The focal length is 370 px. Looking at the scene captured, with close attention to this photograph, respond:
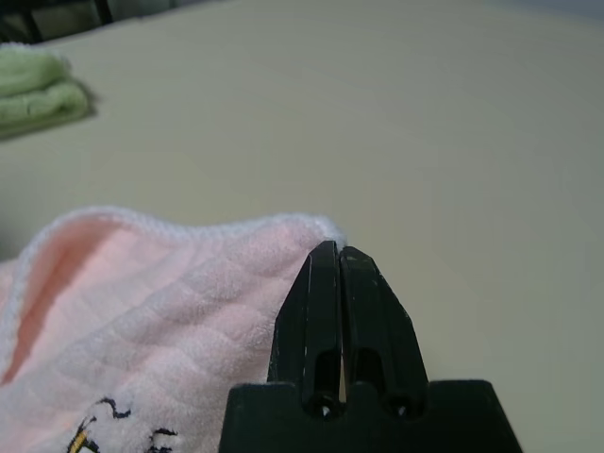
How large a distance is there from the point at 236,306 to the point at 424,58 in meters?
0.591

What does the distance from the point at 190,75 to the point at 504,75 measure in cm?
47.5

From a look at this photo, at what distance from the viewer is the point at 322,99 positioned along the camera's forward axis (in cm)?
47.7

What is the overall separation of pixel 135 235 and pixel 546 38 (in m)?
0.832

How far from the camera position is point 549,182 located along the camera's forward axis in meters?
0.373

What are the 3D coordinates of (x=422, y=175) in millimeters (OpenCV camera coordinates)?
(126, -52, 371)

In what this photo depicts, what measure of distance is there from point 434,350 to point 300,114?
1.020ft

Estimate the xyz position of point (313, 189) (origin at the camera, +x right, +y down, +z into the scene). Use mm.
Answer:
(16, -35, 346)

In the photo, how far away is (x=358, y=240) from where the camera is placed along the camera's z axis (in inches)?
11.91

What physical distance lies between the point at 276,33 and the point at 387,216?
482 millimetres

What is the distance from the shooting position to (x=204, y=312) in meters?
0.162

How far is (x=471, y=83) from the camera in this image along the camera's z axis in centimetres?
54.1

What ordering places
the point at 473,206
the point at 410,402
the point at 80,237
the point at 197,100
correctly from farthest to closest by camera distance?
the point at 197,100
the point at 473,206
the point at 80,237
the point at 410,402

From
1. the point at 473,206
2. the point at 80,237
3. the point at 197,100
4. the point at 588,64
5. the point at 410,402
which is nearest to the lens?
the point at 410,402

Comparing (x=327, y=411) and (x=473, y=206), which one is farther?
(x=473, y=206)

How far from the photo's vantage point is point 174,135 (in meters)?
0.400

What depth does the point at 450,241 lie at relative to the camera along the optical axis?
1.007 feet

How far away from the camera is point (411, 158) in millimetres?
391

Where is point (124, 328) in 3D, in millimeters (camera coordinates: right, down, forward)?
(-78, 46, 166)

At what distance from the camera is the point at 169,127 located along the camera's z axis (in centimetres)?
41.1

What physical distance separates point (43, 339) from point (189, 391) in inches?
4.29

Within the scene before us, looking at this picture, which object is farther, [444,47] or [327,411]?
[444,47]

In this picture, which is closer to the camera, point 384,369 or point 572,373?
point 384,369
